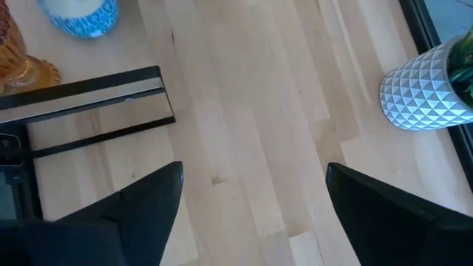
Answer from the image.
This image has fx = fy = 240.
Q1. If a divider were set up midway between the green plant and the black bar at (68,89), which compartment would the black bar end up in, from the camera's view: right or left?
A1. left

Q2. With fake shallow focus locked on the nearest part of the scene, which of the green plant or the black bar would look crisper?
A2. the black bar

Q3. Of right or left, which half of the picture lacks the green plant?
A3. left

Q4. When adding a border on one side to centre the black bar, which side is left without a border, right or left?
A4. right

